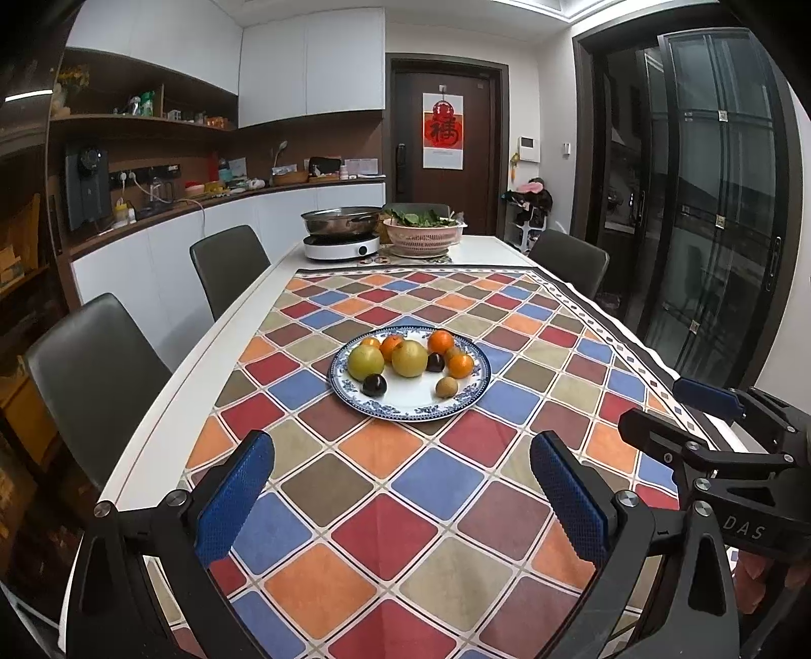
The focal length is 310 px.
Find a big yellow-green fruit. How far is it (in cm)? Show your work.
Position in the image: (409, 358)
Endpoints: (408, 377), (411, 340)
Apparent size = sqrt((411 - 408)^2 + (377 - 340)^2) = 37 px
True size: about 4.8 cm
Distance = focal length * true size / apparent size = 310 * 4.8 / 37 = 40.2 cm
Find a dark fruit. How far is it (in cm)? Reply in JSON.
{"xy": [375, 385], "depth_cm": 37.5}
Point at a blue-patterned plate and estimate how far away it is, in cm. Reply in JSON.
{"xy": [409, 399], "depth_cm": 37.9}
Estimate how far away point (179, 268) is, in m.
1.015
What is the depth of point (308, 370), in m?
0.438
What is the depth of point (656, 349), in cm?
122.0
